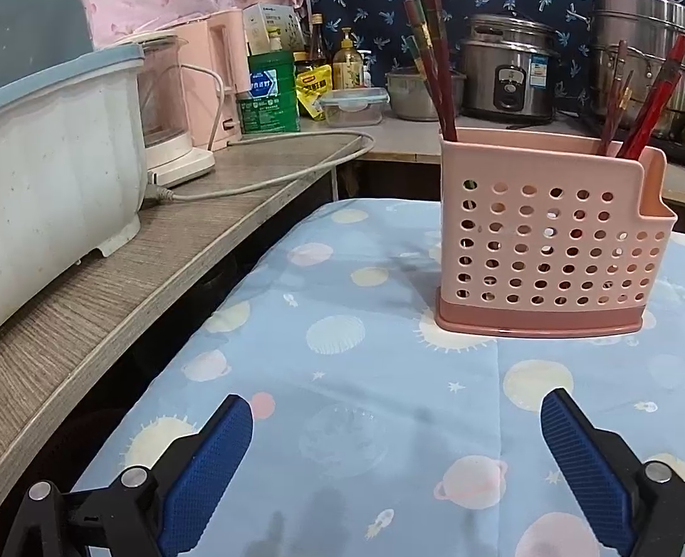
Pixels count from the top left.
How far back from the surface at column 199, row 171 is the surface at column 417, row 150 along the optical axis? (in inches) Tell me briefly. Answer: By about 4.9 inches.
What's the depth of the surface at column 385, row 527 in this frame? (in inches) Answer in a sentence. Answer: The surface at column 385, row 527 sits about 6.7 inches away.
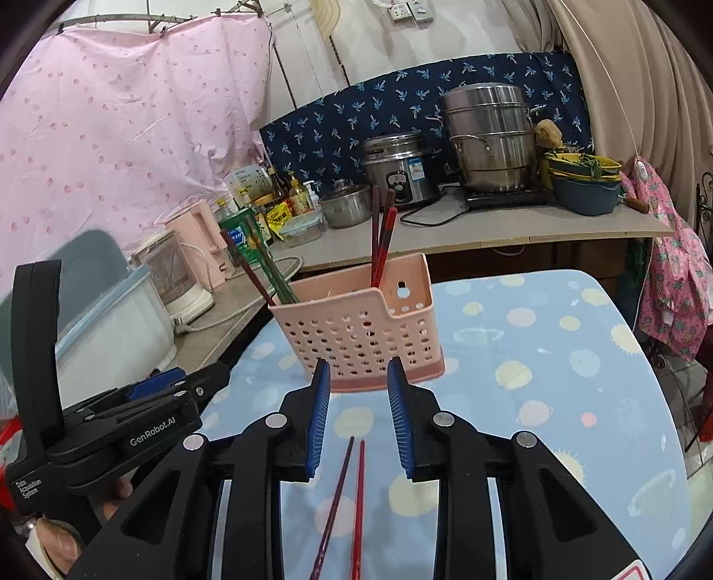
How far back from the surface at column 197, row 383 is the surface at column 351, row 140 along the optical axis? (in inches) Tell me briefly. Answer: By about 35.4 inches.
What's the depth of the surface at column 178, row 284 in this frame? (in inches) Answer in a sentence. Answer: The surface at column 178, row 284 sits about 24.8 inches away.
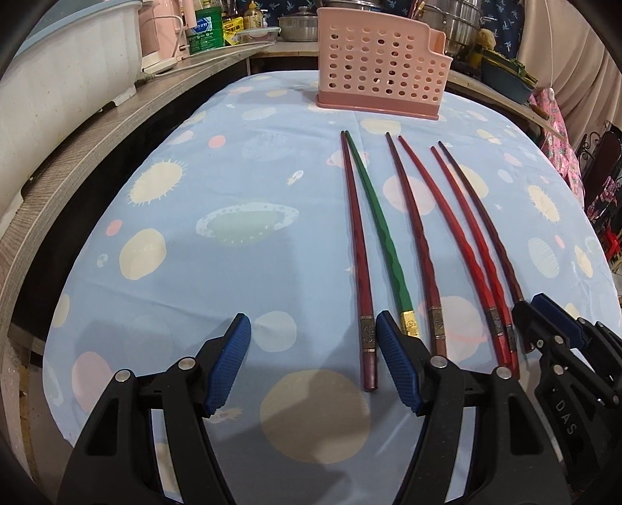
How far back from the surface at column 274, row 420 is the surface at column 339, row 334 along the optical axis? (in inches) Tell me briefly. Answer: By about 1.0 inches.
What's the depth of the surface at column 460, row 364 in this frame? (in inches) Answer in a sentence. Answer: The surface at column 460, row 364 sits about 4.2 inches away.
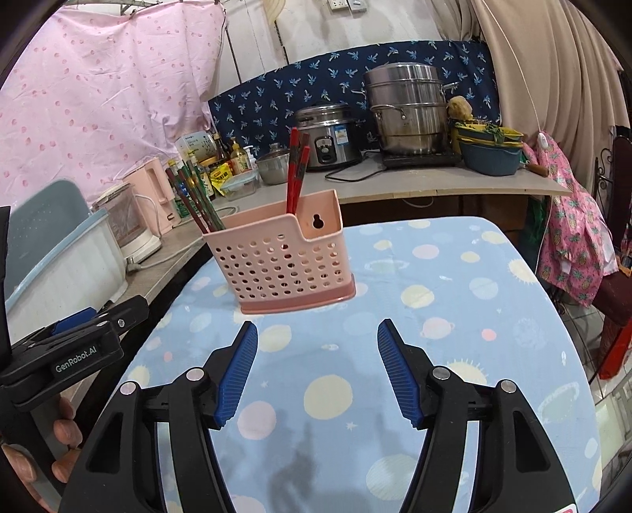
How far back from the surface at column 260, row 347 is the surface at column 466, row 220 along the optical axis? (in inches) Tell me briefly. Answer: By about 5.5 inches.
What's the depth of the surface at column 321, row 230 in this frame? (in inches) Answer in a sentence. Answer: The surface at column 321, row 230 sits about 14.1 inches away.
